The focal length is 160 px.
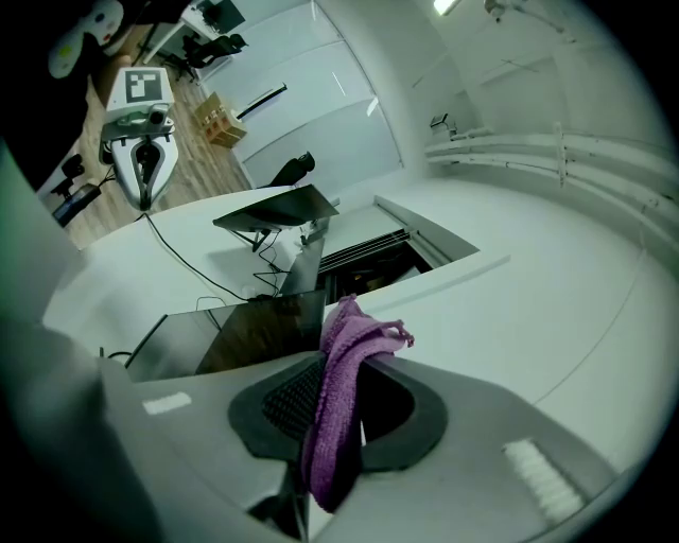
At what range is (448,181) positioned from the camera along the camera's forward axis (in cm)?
169.5

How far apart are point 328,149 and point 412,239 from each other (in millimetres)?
1938

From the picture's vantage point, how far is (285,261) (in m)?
1.070

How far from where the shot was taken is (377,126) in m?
1.903

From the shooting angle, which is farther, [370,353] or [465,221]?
[465,221]

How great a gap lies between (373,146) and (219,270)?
264.0 centimetres

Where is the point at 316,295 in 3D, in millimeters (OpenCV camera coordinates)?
(-26, 28, 186)

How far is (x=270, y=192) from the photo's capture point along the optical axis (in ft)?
3.913

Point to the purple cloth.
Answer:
(338,414)

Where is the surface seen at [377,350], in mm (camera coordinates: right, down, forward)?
(24, 49, 93)

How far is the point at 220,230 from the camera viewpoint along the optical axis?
0.602 metres

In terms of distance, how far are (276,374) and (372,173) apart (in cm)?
279.2

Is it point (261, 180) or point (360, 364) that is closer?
point (360, 364)

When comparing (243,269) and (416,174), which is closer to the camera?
(243,269)

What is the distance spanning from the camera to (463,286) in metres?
0.519

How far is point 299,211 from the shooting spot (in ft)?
2.047

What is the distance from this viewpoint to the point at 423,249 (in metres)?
1.104

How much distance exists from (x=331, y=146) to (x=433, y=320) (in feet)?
8.622
